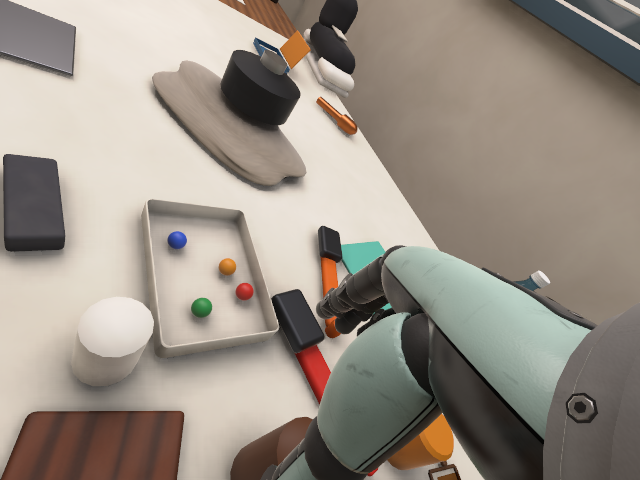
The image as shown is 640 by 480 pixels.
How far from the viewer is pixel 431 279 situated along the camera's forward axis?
9.4cm

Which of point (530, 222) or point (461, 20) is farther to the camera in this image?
point (461, 20)

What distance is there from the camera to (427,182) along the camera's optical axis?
1514mm

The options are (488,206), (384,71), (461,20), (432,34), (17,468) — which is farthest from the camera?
(384,71)

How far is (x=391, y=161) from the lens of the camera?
1686 mm

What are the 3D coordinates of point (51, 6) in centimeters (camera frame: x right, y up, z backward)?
(-55.1, 47.9, -64.9)

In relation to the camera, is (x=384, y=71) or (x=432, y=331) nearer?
(x=432, y=331)

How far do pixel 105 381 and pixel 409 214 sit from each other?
87.9 centimetres

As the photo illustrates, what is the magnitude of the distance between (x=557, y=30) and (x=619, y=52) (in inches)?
8.70

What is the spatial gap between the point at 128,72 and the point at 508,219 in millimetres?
1298

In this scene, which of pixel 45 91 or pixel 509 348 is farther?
pixel 45 91

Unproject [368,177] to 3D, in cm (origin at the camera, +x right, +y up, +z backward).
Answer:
(15.4, 19.8, -100.2)

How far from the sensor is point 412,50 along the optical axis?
1623 millimetres

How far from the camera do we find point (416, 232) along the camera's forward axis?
3.104 feet

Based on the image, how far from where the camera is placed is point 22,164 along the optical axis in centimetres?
38.1

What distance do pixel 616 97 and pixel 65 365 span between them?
4.928 feet

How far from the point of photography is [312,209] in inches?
28.20

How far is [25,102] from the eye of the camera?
1.547ft

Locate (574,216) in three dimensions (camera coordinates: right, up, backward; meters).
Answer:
(0.865, 0.080, -1.075)

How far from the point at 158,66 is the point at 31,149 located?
40.9 cm

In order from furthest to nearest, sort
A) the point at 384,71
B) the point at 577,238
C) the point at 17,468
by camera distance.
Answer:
1. the point at 384,71
2. the point at 577,238
3. the point at 17,468

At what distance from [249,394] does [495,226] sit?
3.958ft

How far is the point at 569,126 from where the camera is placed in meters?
1.100
